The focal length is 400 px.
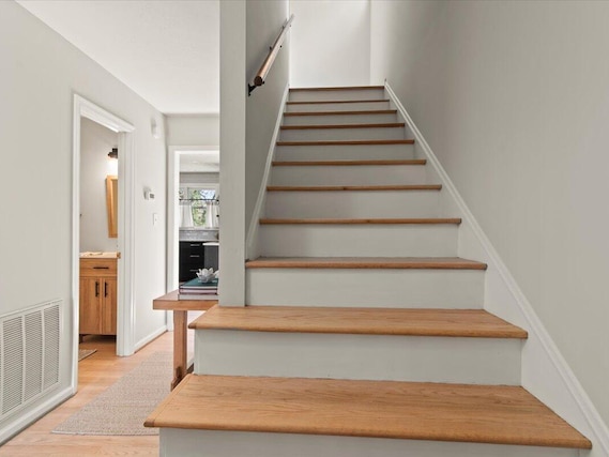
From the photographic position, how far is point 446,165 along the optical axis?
2.14 meters

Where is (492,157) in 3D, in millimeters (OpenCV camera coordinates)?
(744, -279, 1606)

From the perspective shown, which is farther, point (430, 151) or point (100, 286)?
point (100, 286)

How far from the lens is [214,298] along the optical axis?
2265 mm

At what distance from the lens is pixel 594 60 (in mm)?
1011

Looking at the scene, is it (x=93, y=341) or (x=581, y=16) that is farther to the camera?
(x=93, y=341)

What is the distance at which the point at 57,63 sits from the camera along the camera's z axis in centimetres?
265

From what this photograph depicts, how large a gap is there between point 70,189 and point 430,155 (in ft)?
7.85

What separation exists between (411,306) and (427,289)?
0.31 ft

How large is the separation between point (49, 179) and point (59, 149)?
232 mm

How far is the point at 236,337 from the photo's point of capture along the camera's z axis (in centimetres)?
138

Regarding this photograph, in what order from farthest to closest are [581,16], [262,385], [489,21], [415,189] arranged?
[415,189] > [489,21] > [262,385] > [581,16]

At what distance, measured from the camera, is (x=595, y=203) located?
3.29ft

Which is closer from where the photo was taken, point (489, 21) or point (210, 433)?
point (210, 433)

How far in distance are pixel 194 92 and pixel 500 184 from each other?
305cm

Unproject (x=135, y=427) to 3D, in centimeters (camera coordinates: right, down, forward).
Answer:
(-97, 115, 232)

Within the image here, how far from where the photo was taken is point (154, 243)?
14.1 feet

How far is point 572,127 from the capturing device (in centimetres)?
110

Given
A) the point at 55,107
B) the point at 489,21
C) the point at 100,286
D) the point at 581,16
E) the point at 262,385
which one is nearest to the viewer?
the point at 581,16

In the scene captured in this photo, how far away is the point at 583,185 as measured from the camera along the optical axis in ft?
3.45

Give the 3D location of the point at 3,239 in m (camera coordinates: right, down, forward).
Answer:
(-1.63, 0.06, 2.17)

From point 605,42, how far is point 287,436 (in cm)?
128

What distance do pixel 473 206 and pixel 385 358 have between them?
835 millimetres
